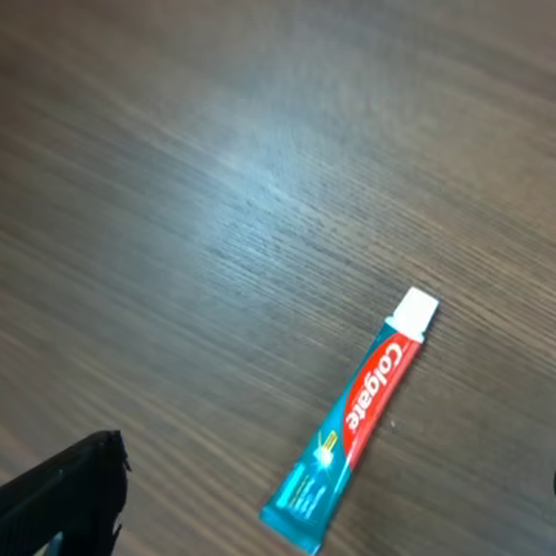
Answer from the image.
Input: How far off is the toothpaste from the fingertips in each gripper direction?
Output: 2.1cm to the left, then 14.4cm down, then 10.6cm forward.
